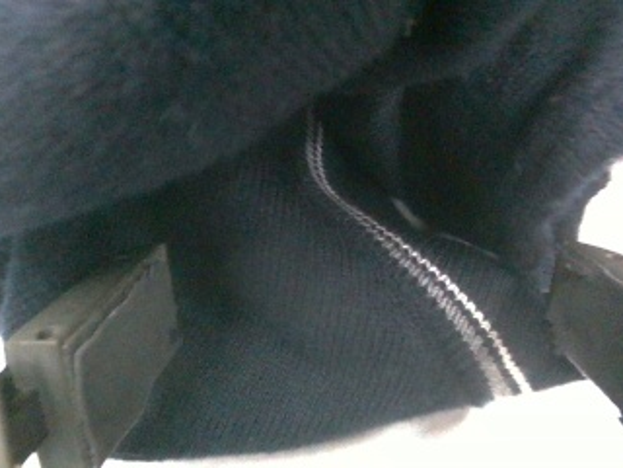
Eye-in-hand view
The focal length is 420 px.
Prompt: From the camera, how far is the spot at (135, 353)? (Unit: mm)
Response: 79 millimetres

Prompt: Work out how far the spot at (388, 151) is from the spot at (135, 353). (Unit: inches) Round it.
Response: 3 inches

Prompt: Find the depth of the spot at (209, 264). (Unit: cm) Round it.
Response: 11 centimetres

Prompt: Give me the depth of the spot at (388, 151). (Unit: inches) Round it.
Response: 4 inches

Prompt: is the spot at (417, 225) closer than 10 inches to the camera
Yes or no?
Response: yes

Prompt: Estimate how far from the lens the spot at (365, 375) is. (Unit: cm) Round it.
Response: 11 centimetres

